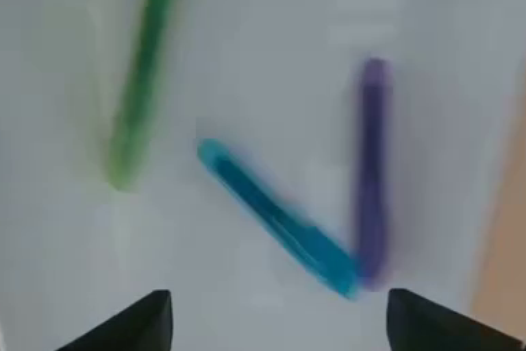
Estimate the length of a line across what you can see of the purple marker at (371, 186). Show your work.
Physical size ~ 9.3 cm
Opposite edges: (368, 287), (376, 59)
Size in pixels = sqrt((376 - 368)**2 + (287 - 59)**2) = 228 px
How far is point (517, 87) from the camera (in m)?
0.156
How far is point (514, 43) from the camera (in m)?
0.150
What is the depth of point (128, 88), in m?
0.166
